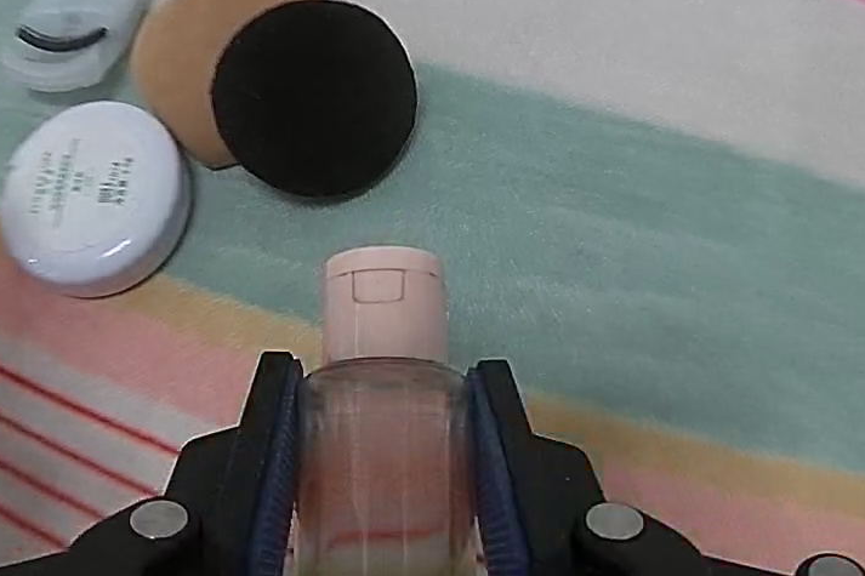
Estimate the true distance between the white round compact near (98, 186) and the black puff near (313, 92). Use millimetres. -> It comes to 64 mm.
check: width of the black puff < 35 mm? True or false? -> false
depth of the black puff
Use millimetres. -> Around 192 mm.
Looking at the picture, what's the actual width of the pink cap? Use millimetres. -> Around 20 mm across.
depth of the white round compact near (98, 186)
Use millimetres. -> 195 mm from the camera.
